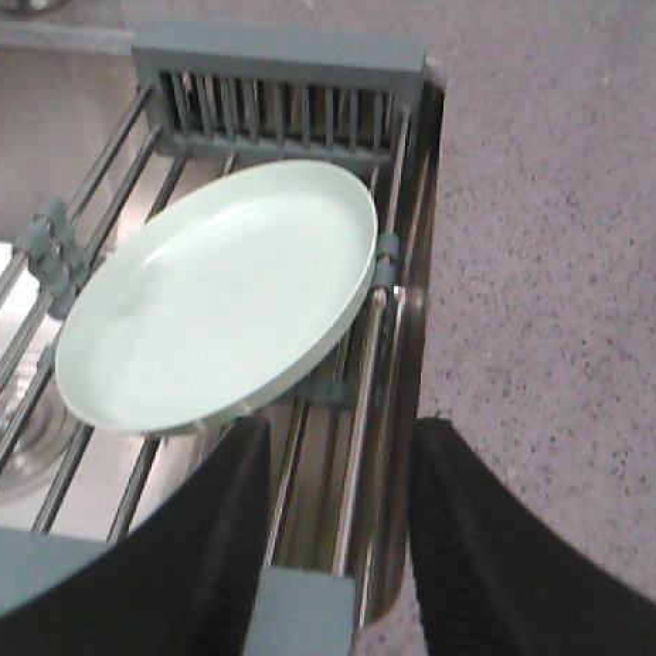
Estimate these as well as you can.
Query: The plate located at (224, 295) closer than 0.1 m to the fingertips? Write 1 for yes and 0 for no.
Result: 0
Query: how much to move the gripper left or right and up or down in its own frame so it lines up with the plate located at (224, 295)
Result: 0.061 m left, 0.068 m down
